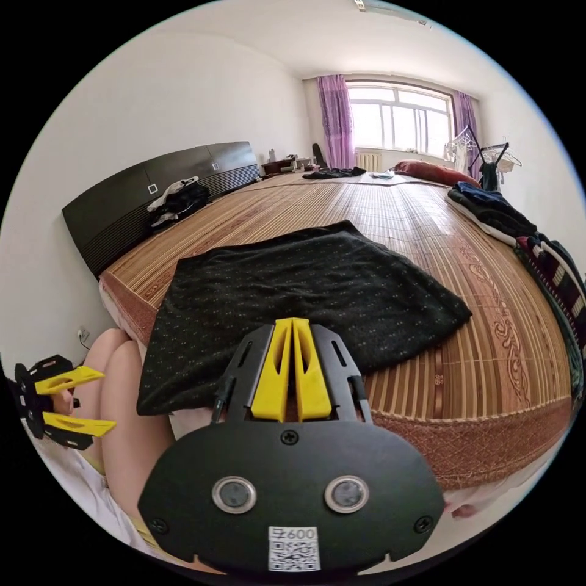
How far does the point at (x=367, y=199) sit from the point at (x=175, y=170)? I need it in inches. Around 65.7 inches.
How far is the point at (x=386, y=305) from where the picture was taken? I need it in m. Around 0.201 metres.
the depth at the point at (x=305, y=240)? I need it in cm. Around 36.3 centimetres.
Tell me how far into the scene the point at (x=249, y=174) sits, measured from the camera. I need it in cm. Around 193.5 centimetres.
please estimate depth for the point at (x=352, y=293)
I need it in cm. Around 22.3 centimetres.
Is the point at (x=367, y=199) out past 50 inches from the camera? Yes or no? No.
